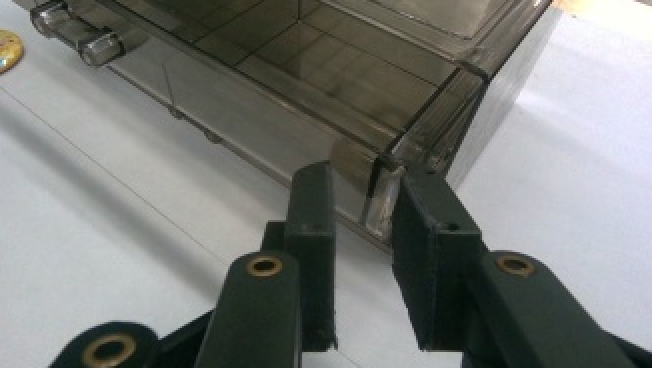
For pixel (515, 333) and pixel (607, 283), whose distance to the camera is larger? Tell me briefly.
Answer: Comparing pixel (515, 333) with pixel (607, 283), the object at greater depth is pixel (607, 283).
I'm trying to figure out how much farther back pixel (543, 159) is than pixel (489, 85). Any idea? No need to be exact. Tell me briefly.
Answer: Measured from the camera, pixel (543, 159) sits behind pixel (489, 85) by 14 centimetres.
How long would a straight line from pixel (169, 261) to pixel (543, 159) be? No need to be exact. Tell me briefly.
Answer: The direct distance between pixel (169, 261) and pixel (543, 159) works out to 19 centimetres.
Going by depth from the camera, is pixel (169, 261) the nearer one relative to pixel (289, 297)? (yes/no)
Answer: No
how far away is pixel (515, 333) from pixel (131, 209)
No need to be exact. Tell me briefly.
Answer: The distance separating pixel (131, 209) and pixel (515, 333) is roughly 18 centimetres.
